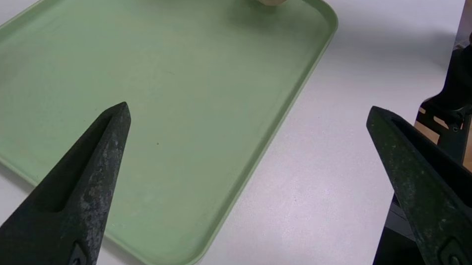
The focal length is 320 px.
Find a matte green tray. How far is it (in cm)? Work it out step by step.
Location: (152, 36)
Opposite edges: (35, 4), (263, 151)
Size in the image = √((263 - 35)² + (151 - 4)²) = 271 px
True size ≈ 27.0 cm
Distance from the camera = focal length · true size / size in the image = 320 · 27.0 / 271 = 31.9 cm
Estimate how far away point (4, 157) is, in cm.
25.6
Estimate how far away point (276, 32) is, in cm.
38.9
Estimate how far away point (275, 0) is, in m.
0.384
